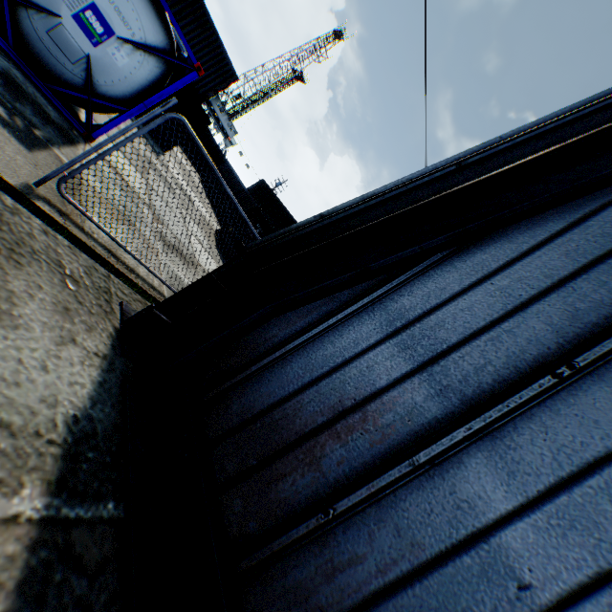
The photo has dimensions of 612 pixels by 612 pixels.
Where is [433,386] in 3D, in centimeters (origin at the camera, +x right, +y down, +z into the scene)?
(92, 58, 220)

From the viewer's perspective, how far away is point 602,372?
1.92 m

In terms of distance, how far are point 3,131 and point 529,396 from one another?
21.7ft

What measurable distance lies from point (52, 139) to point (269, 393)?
6.11 m

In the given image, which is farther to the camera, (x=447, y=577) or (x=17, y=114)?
(x=17, y=114)

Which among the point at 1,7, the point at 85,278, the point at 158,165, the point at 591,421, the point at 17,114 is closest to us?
the point at 591,421

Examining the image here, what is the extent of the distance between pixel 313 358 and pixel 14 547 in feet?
6.59

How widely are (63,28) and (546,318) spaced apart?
8.87m

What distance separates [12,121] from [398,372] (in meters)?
6.30

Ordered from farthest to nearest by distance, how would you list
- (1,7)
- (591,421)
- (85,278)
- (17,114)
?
(1,7)
(17,114)
(85,278)
(591,421)

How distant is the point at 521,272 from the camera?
8.05 ft

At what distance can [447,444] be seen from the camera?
6.51 ft

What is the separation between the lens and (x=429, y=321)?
248 centimetres

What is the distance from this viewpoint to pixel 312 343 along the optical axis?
2.75 meters

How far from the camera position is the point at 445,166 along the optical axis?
288 cm

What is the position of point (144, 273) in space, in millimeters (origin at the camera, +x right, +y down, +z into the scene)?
(-3024, -619, 5742)

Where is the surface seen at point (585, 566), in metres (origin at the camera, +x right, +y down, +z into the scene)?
(1.38, 1.28, 1.51)

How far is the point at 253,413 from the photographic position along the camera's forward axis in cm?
256

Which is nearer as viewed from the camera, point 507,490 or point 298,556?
point 507,490

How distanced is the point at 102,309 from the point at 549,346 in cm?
386

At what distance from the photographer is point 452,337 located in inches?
92.7

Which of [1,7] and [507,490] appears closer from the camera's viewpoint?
[507,490]

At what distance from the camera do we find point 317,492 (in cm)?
208
